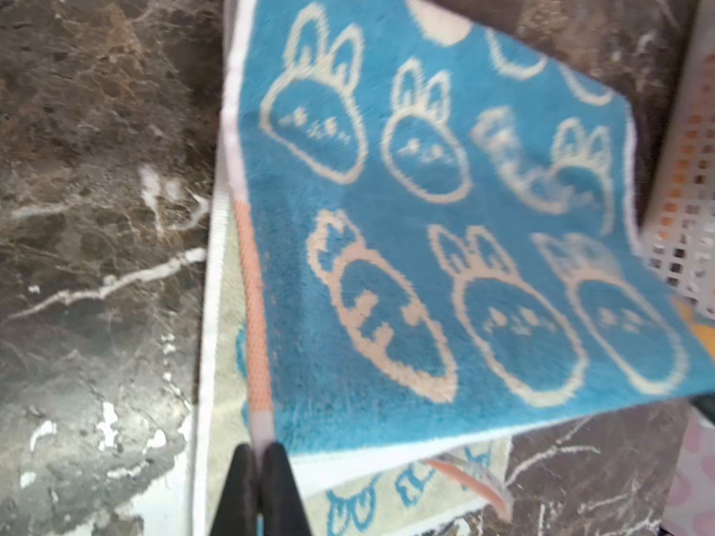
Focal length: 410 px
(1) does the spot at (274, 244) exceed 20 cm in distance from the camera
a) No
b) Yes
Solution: a
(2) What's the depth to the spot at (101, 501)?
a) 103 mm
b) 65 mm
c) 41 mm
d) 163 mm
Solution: d
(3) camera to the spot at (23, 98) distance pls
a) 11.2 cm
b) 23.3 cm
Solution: a
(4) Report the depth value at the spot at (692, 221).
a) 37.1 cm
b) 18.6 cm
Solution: a
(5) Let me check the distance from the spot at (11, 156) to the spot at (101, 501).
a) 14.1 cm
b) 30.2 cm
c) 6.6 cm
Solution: a
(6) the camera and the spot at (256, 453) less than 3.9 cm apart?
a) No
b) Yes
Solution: a
